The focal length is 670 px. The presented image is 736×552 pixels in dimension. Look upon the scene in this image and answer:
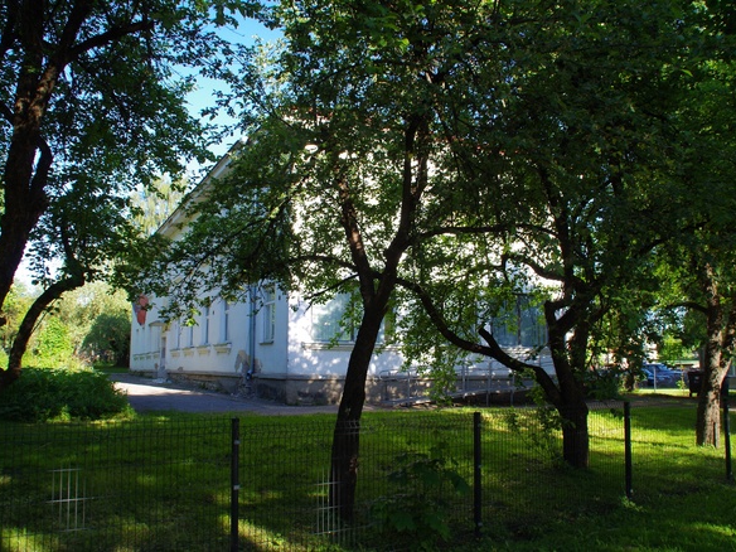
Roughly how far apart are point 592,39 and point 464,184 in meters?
1.92

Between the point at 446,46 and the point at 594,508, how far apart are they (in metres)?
5.88

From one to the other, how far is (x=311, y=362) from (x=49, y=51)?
11675 mm

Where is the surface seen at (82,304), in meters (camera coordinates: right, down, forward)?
(-26.68, 2.65, 62.34)

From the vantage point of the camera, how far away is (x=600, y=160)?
23.9ft

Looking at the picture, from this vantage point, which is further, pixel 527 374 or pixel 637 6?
pixel 527 374

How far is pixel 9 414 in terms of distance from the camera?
494 inches

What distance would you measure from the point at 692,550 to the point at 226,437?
6844mm

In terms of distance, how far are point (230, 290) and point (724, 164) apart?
6.67m

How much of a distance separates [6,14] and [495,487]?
8.53 m

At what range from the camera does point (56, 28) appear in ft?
29.3

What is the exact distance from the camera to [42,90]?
6.58 m

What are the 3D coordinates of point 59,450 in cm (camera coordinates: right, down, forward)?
(-437, 248, 947)

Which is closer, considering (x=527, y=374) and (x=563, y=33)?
(x=563, y=33)

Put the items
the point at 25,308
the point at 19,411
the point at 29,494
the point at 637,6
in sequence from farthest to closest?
the point at 25,308
the point at 19,411
the point at 29,494
the point at 637,6

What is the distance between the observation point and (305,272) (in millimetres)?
9497

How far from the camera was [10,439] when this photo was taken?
246 inches

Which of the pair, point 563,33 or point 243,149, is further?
point 243,149

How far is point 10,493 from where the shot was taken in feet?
23.5

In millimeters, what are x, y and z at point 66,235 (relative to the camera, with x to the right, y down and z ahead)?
(-3778, -513, 8350)

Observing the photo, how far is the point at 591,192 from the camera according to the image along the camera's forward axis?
22.9ft

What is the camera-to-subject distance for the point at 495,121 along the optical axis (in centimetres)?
695

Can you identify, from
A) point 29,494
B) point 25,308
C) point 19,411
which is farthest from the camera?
point 25,308
